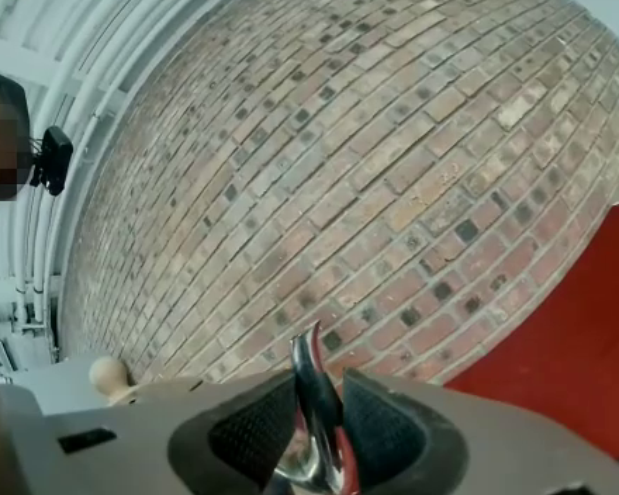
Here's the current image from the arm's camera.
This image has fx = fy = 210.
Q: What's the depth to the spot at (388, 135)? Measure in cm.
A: 43.6 cm.
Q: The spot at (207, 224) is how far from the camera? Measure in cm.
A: 59.6 cm.
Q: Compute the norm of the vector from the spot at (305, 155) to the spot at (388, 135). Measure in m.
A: 0.197 m.
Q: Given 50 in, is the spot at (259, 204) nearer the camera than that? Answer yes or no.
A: Yes.
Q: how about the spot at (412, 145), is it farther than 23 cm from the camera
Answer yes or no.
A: Yes.
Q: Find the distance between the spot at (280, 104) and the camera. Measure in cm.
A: 53.5 cm.
